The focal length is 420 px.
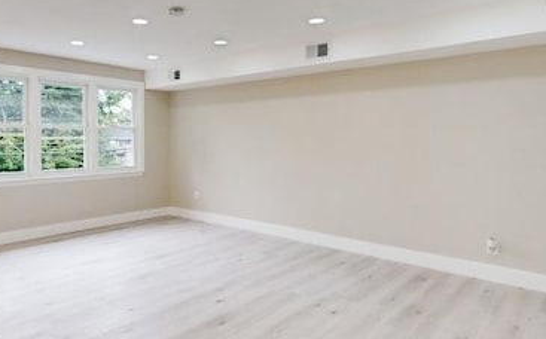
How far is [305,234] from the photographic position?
218 inches

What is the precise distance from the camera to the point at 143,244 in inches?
203

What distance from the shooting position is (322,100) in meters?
5.30

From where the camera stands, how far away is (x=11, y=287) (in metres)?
3.61

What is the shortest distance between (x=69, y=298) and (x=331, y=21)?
339cm

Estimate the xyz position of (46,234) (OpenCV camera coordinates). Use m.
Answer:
(-3.04, 0.86, 5.43)

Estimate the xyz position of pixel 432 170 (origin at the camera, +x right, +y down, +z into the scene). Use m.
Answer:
(1.65, -0.01, 4.55)

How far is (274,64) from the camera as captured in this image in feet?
16.4

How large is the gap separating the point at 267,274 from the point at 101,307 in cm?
159

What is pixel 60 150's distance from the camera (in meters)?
5.64

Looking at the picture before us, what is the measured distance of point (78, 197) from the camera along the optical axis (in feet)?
19.0

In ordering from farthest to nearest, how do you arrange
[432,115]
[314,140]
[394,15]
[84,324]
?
[314,140] → [432,115] → [394,15] → [84,324]

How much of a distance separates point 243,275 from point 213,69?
2.87 meters

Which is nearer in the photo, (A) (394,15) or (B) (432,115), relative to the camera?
(A) (394,15)

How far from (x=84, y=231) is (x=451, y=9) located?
17.1ft

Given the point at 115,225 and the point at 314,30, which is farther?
the point at 115,225

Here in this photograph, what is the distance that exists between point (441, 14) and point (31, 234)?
5390 millimetres

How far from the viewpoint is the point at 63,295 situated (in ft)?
11.4

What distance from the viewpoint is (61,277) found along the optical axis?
391cm

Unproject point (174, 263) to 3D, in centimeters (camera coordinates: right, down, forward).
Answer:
(-105, 99, 444)

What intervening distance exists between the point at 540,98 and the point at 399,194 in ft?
5.27

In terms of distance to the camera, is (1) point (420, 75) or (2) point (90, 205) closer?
(1) point (420, 75)

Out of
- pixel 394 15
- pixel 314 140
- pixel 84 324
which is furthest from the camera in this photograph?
pixel 314 140
